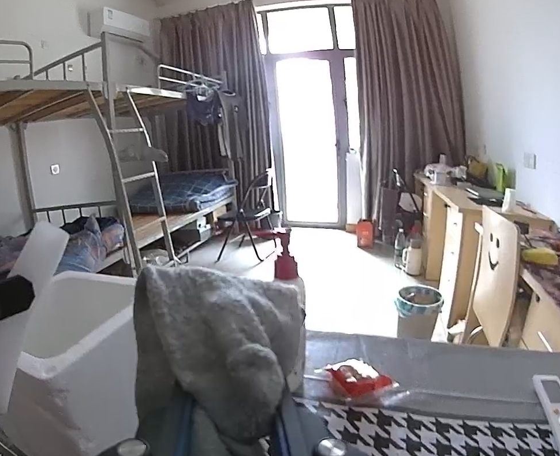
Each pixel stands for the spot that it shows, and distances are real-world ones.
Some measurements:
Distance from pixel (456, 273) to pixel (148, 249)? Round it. 7 ft
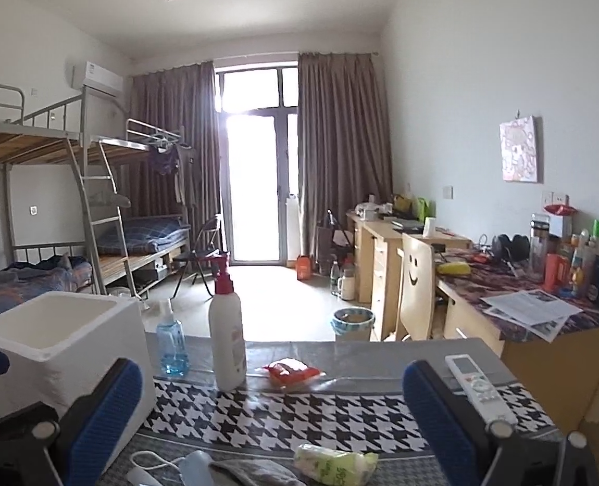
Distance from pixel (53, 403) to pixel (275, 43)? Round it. 14 ft
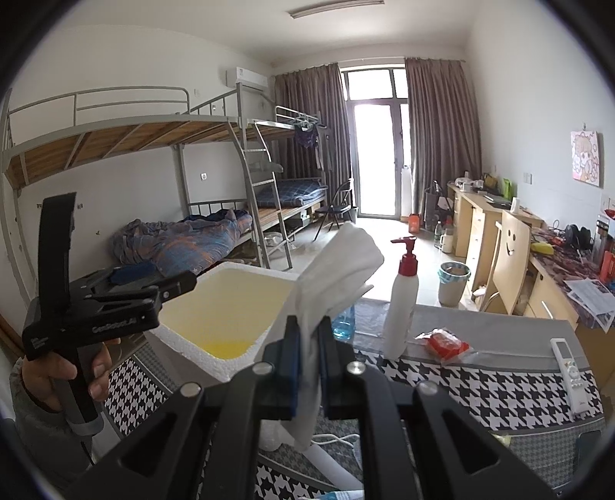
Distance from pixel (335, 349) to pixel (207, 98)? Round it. 11 ft
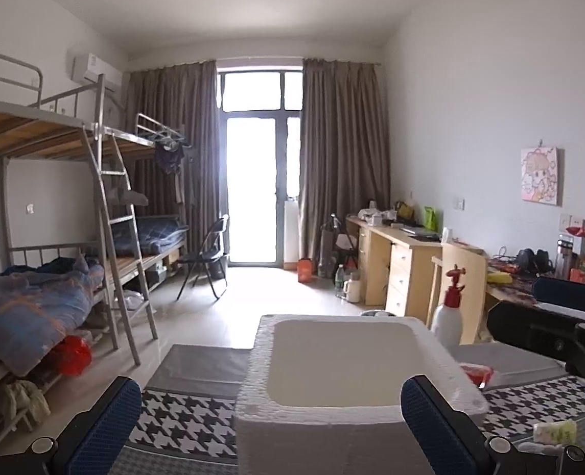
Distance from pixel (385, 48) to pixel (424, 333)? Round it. 14 ft
